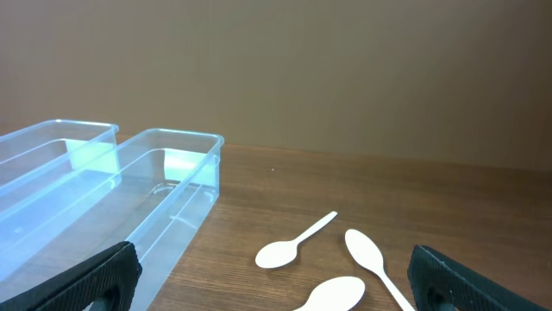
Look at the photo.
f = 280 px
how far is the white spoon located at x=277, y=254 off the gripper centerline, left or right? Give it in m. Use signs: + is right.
+0.003
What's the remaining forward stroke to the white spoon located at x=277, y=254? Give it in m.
0.186
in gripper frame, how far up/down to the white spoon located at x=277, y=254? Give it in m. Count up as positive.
-0.179
